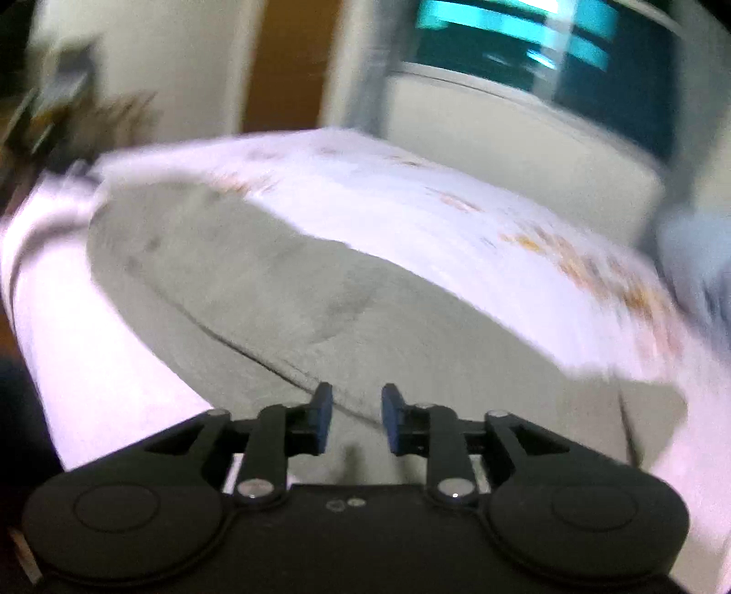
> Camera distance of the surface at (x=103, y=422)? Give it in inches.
6.8 inches
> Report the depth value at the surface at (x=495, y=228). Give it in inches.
26.7 inches
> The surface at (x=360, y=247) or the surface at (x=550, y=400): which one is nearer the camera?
The surface at (x=550, y=400)
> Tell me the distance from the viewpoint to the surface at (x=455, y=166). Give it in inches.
67.1 inches
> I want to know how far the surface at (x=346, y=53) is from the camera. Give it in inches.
65.3 inches
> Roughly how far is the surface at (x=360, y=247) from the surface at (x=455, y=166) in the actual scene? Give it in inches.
59.9 inches
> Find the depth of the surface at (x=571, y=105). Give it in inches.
50.8 inches
